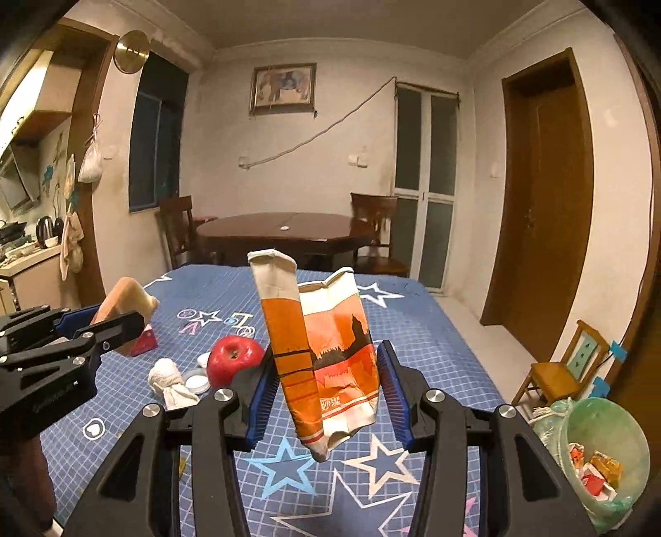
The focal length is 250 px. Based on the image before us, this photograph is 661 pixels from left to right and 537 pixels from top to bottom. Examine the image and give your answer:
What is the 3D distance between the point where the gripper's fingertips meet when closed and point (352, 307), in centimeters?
2.4

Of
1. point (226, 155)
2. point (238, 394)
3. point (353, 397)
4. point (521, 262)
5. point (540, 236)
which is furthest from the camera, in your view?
point (226, 155)

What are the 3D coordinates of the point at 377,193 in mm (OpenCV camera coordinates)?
(423, -788, 2228)

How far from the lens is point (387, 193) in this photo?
2.232 metres

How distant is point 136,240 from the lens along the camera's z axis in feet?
4.494

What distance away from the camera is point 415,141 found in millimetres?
2094

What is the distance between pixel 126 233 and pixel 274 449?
174.8 cm

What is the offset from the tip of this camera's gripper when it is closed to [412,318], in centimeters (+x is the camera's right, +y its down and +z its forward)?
(16.5, 4.8, 37.4)

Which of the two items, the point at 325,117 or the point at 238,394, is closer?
the point at 238,394

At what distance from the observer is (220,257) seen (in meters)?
1.278

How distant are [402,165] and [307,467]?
96.69 inches

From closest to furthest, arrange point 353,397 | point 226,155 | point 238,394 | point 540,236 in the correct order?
point 238,394
point 353,397
point 540,236
point 226,155

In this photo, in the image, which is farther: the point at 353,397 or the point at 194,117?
the point at 194,117

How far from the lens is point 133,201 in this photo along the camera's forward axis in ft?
4.248

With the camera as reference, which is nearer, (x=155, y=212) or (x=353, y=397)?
(x=353, y=397)

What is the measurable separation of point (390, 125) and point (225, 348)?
7.852ft

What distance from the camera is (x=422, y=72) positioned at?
178.2 cm

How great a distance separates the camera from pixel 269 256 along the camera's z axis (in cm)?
9.3

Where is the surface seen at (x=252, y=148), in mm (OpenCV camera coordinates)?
(-745, -1204, 2041)

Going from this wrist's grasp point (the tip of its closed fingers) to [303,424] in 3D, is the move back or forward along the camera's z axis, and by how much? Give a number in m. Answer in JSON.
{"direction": "back", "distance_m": 0.039}

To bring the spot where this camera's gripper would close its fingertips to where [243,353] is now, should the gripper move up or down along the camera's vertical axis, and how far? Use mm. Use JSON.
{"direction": "down", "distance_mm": 53}

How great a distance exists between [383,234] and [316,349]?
2315 mm

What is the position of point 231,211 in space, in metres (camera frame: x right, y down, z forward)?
(-0.975, -0.642, 2.234)

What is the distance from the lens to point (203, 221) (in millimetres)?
1943

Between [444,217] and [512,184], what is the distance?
0.871 m

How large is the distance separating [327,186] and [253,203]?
2.332 feet

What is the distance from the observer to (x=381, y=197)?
214.0 centimetres
